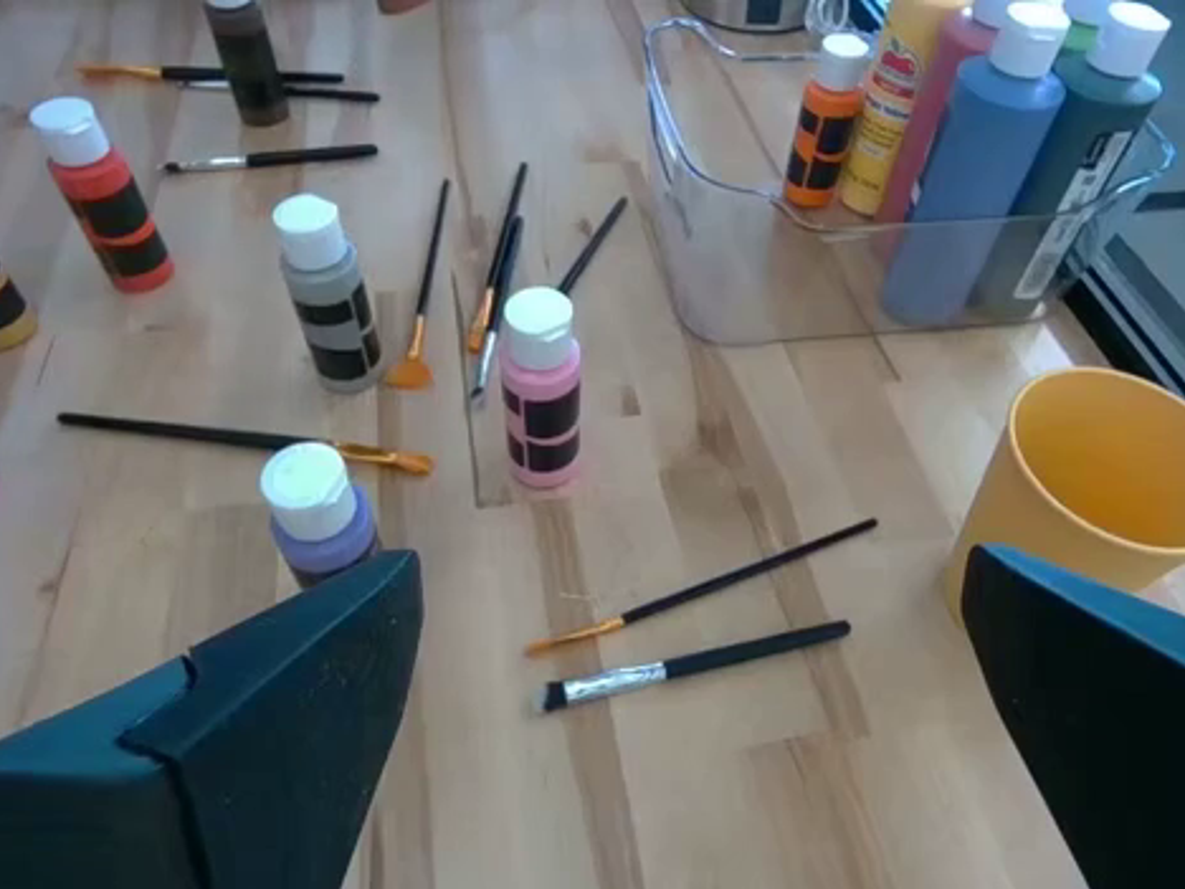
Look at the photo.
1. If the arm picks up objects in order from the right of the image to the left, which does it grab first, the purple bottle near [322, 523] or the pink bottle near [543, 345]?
the pink bottle
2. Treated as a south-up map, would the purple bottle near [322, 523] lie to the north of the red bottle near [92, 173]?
yes
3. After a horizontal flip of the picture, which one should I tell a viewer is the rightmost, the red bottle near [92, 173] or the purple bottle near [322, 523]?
the red bottle
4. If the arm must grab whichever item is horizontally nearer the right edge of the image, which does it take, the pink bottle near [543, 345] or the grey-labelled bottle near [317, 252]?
the pink bottle
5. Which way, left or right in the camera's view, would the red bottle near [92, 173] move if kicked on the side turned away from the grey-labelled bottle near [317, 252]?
right
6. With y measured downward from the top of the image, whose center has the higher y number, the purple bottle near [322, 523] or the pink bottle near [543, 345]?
the purple bottle
